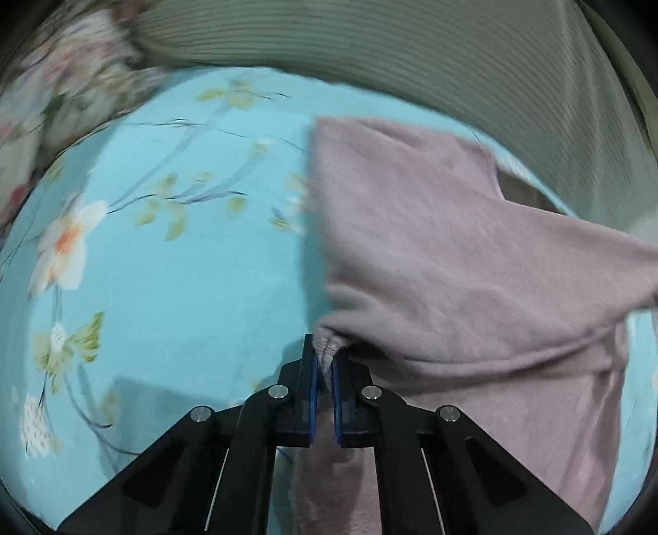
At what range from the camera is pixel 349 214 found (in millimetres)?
139

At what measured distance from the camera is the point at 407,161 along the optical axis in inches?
6.52

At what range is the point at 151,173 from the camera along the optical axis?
0.173 meters

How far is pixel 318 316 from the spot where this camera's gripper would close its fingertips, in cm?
2.3

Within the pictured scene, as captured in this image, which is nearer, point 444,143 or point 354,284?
point 354,284

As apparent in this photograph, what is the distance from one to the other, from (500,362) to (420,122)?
25.9cm

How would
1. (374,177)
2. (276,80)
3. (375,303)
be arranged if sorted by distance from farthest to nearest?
(276,80)
(374,177)
(375,303)

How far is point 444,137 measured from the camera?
0.615 ft

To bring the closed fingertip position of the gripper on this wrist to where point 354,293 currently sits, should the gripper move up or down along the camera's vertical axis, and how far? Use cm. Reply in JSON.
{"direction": "up", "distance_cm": 2.7}

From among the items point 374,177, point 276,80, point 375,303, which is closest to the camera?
point 375,303

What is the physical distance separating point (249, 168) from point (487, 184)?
20.3 cm

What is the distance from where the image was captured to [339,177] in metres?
0.153

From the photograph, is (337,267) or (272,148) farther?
(272,148)

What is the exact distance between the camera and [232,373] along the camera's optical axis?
12.7cm

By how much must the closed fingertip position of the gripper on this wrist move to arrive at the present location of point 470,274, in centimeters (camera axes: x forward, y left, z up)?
(0.1, -8.5, 3.6)

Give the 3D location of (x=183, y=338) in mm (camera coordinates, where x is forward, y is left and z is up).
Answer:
(128, 82, -36)

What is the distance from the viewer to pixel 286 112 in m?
0.217

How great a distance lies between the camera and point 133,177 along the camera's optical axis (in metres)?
0.168

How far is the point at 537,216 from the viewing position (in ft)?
0.554

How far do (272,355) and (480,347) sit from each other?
0.115m

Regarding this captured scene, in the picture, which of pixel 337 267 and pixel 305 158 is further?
pixel 305 158

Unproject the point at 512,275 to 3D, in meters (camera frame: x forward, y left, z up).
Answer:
(0.138, -0.127, 0.001)

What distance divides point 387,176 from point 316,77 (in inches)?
8.69

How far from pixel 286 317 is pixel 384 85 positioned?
29.9 centimetres

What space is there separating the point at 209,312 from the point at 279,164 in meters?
0.128

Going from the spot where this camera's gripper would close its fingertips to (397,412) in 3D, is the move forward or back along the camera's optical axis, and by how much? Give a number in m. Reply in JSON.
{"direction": "back", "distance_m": 0.065}

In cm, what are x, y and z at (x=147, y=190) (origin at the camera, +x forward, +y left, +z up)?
(16.5, 14.8, 7.2)
